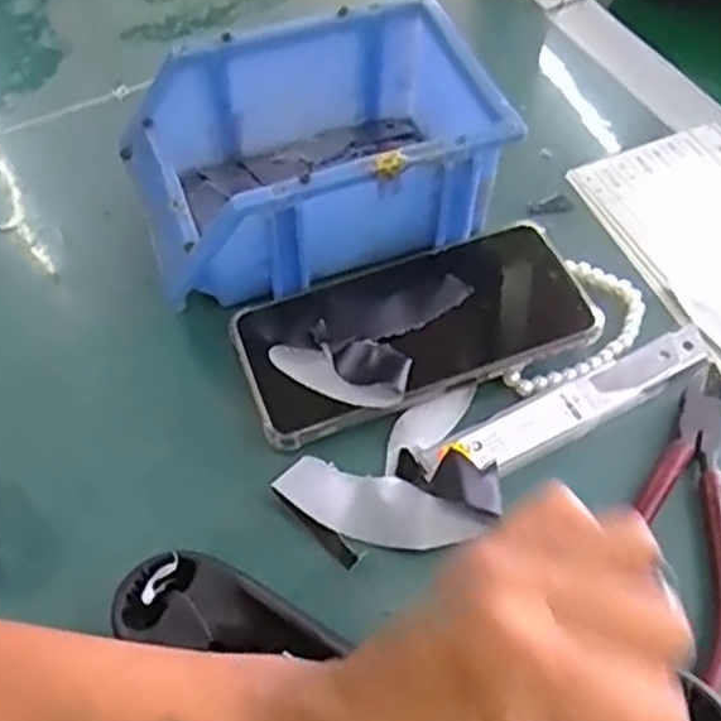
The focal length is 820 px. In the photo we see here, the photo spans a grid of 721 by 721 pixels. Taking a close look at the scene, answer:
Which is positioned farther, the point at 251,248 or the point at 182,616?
the point at 251,248

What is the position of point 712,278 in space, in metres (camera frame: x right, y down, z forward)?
(0.184, -0.043, 0.432)

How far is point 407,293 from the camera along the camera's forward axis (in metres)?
0.402

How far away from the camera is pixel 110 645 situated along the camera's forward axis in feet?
0.797

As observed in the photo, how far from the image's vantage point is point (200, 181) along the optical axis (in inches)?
18.39

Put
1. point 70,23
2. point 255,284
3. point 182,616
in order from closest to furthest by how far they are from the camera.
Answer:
point 182,616 < point 255,284 < point 70,23

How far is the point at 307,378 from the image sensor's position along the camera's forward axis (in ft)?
1.243

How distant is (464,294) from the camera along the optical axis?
40.0 cm

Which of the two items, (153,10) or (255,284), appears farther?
(153,10)

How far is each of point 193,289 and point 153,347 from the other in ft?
0.127

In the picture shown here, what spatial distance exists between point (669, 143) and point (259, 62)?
243 mm

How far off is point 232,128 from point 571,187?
19.6 cm

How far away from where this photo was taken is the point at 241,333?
40.6 centimetres

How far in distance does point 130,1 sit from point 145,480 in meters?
0.391

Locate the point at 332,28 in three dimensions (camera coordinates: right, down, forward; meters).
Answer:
(-0.015, -0.175, 0.435)

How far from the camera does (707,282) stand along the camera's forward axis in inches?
16.94

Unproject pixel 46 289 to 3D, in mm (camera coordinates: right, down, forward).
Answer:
(-166, -37, 430)

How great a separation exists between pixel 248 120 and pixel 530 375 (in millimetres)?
218

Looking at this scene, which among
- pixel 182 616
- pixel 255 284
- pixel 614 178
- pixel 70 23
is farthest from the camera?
pixel 70 23

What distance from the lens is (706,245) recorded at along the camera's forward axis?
1.455 ft

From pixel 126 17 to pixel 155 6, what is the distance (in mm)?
25

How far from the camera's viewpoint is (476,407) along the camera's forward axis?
1.263 ft

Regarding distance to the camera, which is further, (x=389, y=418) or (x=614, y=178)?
(x=614, y=178)
